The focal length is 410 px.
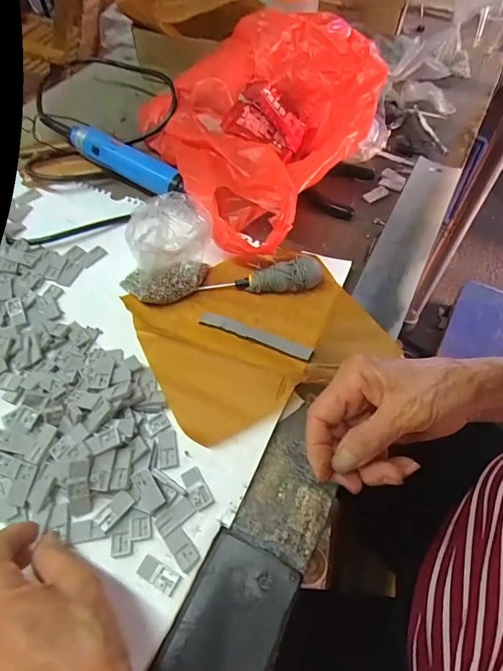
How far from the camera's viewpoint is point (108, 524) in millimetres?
277

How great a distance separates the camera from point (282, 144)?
0.487 meters

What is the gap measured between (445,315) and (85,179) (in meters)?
1.071

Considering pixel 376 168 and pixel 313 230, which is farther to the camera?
pixel 376 168

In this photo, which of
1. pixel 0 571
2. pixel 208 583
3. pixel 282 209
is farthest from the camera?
pixel 282 209

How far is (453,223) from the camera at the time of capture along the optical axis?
0.800 m

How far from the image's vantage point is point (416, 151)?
0.530 meters

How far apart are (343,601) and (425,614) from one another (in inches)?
5.24

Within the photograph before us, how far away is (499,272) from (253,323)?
127.0 cm

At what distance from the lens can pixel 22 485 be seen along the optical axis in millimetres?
285

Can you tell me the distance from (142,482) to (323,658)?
0.821 ft

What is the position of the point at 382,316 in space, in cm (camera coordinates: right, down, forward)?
(11.9, -1.7, 37.1)

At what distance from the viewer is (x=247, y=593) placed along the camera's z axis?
0.249 m

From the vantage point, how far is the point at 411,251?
1.390 ft

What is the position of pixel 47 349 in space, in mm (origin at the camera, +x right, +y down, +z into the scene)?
(-179, 12, 359)

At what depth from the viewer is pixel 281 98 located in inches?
20.05

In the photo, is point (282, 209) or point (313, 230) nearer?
point (282, 209)

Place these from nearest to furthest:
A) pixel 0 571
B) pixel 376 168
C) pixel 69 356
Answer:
1. pixel 0 571
2. pixel 69 356
3. pixel 376 168

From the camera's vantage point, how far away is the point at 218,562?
0.849 feet

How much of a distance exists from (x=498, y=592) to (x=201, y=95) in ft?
1.826

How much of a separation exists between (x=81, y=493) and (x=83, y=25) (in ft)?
4.577

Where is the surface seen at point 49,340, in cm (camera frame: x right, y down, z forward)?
(-17.8, 0.4, 35.9)
